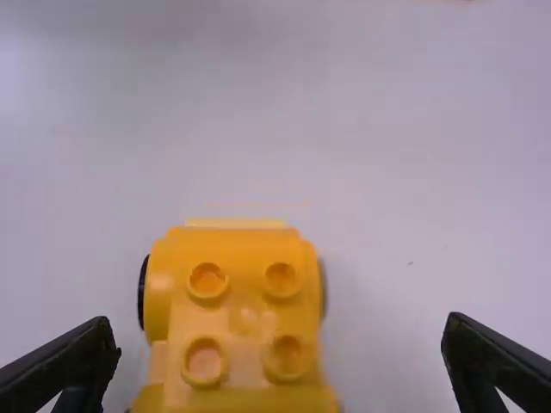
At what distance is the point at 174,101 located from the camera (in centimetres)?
19.4

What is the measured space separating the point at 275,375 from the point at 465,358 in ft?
0.162

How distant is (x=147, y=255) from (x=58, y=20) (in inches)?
7.78

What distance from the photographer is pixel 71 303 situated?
12.3cm

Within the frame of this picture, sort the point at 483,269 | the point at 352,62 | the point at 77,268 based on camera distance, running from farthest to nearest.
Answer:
the point at 352,62, the point at 483,269, the point at 77,268

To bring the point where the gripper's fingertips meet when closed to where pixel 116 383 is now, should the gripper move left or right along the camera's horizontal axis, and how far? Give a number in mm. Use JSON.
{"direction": "left", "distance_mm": 54}

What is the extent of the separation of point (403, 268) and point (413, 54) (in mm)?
192

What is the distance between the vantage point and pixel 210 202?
0.515 feet

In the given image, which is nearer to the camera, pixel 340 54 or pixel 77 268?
pixel 77 268

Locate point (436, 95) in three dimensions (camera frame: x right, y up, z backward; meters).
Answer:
(0.112, 0.081, -0.234)

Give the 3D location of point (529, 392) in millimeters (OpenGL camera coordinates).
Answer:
(48, -34, -63)

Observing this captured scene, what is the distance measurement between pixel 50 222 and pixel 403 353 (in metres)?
0.152

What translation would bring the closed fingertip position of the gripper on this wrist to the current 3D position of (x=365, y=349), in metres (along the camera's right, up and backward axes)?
(0.033, -0.018, -0.033)

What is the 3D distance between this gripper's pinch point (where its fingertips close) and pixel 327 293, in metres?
0.048

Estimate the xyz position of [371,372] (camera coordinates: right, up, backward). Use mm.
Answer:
(35, -60, -123)

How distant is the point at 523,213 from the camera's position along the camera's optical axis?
18.0cm

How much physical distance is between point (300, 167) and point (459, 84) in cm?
15.6

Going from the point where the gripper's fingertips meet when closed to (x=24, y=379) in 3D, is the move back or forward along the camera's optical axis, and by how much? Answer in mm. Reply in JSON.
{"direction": "back", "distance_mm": 32}

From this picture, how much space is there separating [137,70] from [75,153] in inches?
2.87

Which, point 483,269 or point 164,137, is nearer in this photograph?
point 483,269

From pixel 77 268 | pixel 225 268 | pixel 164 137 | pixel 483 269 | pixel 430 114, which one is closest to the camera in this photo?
pixel 225 268

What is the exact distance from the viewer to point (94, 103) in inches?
7.26

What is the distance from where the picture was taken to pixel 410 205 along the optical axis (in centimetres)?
17.2

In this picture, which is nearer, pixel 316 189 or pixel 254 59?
pixel 316 189

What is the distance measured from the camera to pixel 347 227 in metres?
0.159

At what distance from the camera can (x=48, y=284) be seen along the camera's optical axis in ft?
0.414

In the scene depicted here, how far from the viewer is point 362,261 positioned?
15.0 cm
